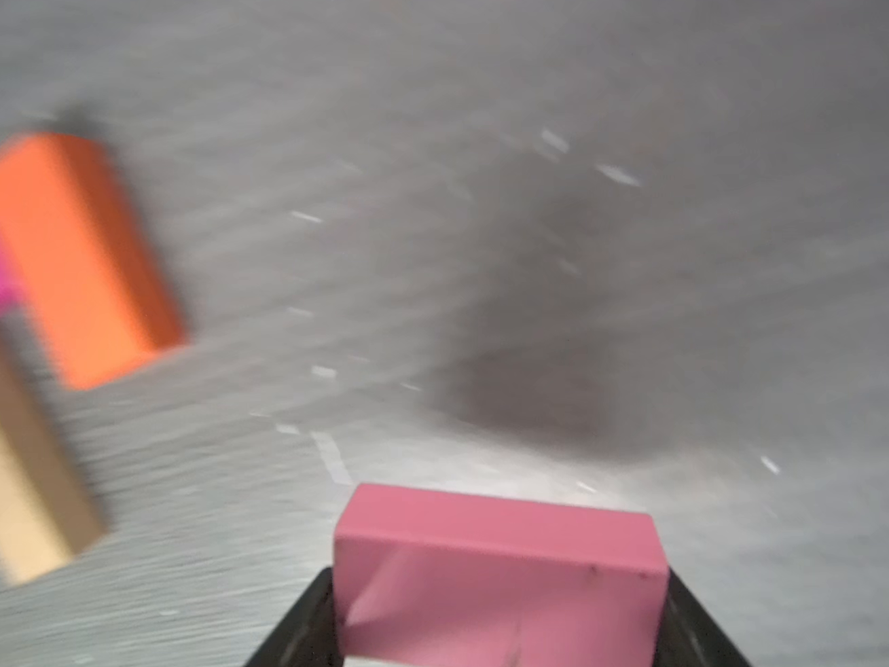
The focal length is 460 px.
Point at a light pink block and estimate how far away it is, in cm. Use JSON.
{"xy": [487, 586], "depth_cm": 7.9}
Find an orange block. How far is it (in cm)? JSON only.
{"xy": [43, 190], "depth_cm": 11.8}
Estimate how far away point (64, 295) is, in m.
0.12
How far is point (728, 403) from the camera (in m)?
0.12
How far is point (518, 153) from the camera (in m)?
0.11
